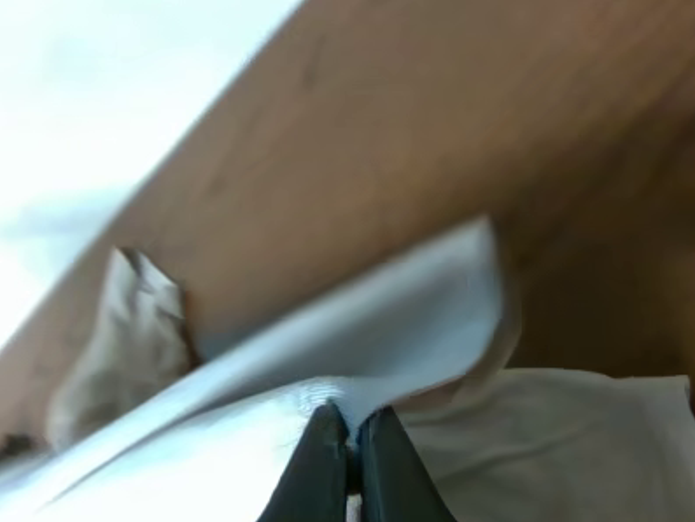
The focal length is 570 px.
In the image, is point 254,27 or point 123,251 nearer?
point 254,27

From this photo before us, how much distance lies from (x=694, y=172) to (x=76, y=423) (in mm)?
508

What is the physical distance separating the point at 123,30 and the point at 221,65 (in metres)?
0.09

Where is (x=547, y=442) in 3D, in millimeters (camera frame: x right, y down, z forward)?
(85, 77, 245)

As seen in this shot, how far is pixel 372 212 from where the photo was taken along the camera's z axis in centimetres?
37.3

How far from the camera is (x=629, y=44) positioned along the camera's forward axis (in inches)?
10.88

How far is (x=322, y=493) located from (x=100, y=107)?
0.56m

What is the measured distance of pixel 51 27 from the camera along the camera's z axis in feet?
1.52

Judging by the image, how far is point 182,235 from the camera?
54.3cm

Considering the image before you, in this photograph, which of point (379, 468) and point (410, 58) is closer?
point (379, 468)

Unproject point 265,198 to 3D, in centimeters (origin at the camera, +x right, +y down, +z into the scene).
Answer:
(-6.7, -5.1, 46.2)

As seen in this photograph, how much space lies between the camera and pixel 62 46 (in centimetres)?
48.0

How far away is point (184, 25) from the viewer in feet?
1.61

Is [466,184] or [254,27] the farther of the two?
[254,27]

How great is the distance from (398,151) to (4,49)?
1.168ft

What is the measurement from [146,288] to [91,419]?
12.7 cm

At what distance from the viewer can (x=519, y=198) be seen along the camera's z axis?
0.982 ft

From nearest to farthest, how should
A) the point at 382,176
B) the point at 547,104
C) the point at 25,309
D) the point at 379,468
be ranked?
the point at 379,468 → the point at 547,104 → the point at 382,176 → the point at 25,309

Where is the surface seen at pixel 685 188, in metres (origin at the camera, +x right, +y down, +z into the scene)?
(0.146, -0.032, 0.243)

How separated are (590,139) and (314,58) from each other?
0.856 ft

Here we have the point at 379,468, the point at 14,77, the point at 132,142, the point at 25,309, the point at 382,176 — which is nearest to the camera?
the point at 379,468

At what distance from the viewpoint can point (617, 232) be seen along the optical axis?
0.850 feet

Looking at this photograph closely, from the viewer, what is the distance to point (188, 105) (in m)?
0.56
